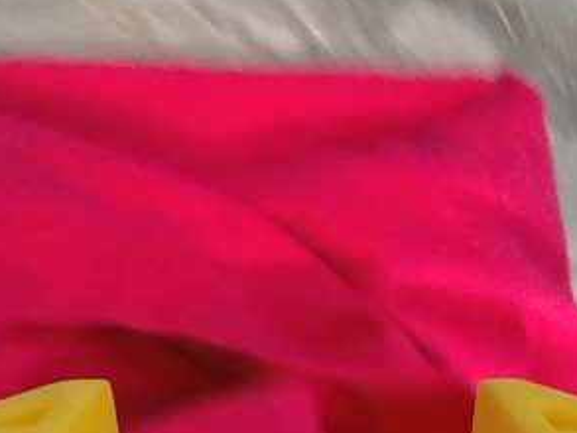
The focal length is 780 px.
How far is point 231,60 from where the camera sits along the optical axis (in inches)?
9.57

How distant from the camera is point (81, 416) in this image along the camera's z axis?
0.083 meters

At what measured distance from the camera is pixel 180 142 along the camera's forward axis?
228 mm

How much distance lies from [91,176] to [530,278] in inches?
6.12

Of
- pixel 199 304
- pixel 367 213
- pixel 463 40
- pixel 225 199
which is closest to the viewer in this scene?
pixel 199 304

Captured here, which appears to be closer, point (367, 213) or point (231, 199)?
point (231, 199)

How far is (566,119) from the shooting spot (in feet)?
1.060

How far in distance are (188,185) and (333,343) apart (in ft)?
0.188

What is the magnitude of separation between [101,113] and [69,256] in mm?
58

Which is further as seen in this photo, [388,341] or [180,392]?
[388,341]

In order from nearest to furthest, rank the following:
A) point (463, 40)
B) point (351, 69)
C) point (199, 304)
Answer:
point (199, 304) → point (351, 69) → point (463, 40)

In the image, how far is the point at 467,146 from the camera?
10.34 inches

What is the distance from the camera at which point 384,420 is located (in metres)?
0.220

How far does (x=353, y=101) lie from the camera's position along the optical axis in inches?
10.12

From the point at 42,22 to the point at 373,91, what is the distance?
0.110 meters

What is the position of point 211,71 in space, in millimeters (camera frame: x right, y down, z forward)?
(-24, -45, 234)

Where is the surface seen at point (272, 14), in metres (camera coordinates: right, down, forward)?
(-0.005, -0.067, 0.250)

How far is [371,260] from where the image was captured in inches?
9.19

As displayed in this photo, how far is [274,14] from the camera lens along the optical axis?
25.1cm

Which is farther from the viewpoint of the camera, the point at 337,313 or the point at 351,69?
the point at 351,69

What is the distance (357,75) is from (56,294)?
0.440 ft

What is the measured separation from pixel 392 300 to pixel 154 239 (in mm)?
81

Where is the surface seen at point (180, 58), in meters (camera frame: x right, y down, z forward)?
(-0.033, -0.049, 0.234)
